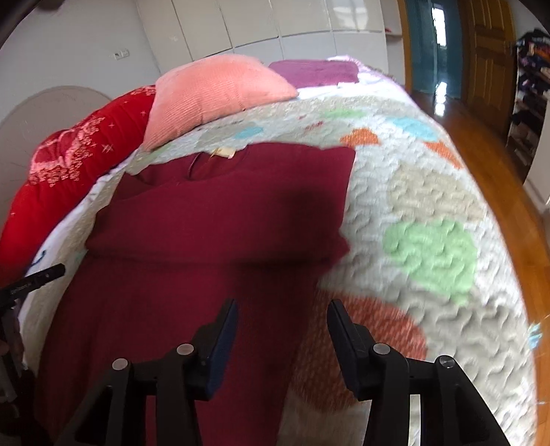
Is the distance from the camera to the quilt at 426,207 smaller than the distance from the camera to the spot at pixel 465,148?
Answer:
yes
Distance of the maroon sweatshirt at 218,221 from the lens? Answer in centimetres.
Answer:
around 22.6 centimetres
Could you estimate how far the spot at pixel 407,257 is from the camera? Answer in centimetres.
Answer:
around 17.4 centimetres
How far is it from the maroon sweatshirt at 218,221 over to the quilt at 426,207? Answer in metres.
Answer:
around 0.216 metres
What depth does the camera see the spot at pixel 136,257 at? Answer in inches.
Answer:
around 9.2 inches
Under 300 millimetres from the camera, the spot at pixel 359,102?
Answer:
no
